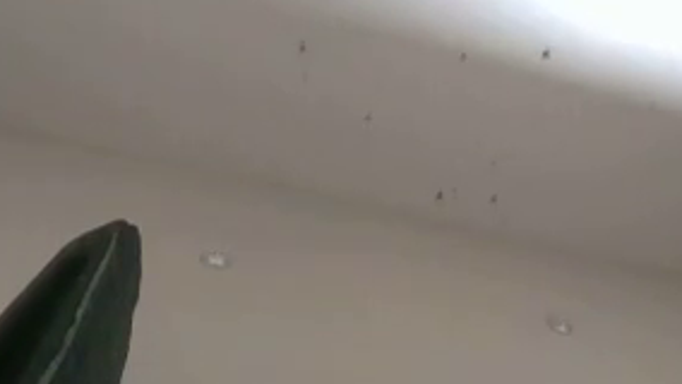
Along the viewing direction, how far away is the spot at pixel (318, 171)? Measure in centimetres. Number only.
25.5
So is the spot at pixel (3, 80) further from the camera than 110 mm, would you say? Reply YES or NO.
YES
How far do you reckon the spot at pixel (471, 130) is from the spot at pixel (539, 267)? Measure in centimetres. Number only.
4.9
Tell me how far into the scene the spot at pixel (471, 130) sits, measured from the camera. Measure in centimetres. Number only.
25.4
